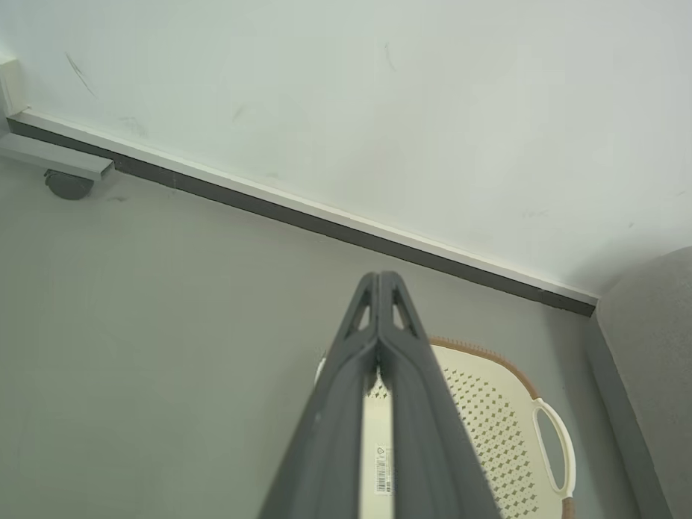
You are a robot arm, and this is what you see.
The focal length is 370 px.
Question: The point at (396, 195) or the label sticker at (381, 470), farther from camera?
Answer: point at (396, 195)

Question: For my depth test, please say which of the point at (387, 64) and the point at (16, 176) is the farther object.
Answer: point at (16, 176)

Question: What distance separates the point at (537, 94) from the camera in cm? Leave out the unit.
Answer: 53.4

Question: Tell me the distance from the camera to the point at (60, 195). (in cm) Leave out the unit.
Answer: 61.1

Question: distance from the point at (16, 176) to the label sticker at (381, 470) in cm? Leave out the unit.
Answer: 73.4

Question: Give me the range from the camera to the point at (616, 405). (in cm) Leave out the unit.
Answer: 56.2

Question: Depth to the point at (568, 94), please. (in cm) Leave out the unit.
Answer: 52.7

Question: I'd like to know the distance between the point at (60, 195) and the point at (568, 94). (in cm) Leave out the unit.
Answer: 81.7

